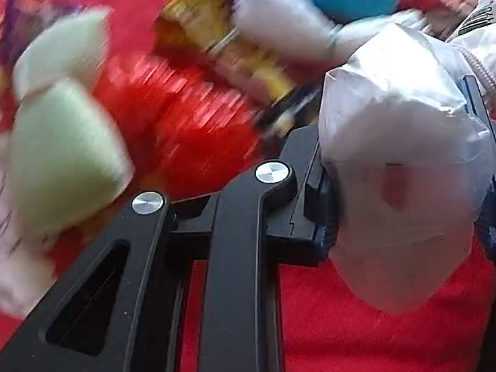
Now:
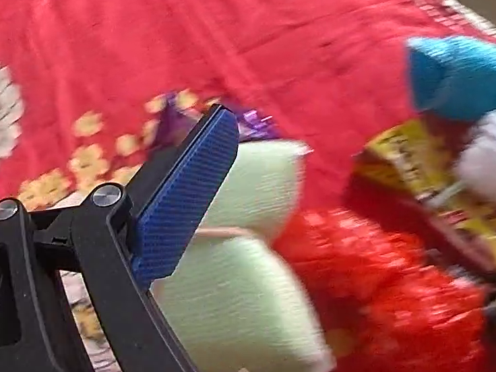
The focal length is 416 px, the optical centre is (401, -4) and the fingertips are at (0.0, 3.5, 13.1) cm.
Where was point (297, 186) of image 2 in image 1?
[102, 45]
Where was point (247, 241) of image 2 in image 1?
[63, 88]
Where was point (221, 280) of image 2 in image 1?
[46, 121]
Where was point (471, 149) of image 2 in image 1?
out of view
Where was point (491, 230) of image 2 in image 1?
[266, 68]
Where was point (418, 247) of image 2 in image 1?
[197, 78]
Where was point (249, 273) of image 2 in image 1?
[64, 111]
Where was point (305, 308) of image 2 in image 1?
[108, 132]
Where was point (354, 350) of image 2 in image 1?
[153, 166]
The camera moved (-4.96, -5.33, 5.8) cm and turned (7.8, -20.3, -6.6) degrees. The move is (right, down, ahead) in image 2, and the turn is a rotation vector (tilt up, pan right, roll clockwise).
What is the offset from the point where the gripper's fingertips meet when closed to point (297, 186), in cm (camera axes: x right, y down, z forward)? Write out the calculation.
Same point in image 1: (102, 45)
Lens distortion: too large to triangulate
Estimated depth ≈ 18.8 cm
Right of the camera ≈ -5.2 cm
Down from the camera ≈ 9.5 cm
Offset = (right, down, depth) - fingertips = (-5.2, 9.5, 18.8) - (0.0, 3.5, 13.1) = (-5.2, 6.0, 5.7) cm
Between the fingers? no
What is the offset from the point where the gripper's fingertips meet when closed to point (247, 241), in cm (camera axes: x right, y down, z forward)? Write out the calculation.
Same point in image 1: (63, 88)
Lens distortion: too large to triangulate
Estimated depth ≈ 15.1 cm
Right of the camera ≈ -6.8 cm
Down from the camera ≈ 10.8 cm
Offset = (right, down, depth) - fingertips = (-6.8, 10.8, 15.1) - (0.0, 3.5, 13.1) = (-6.8, 7.3, 2.0) cm
Between the fingers? no
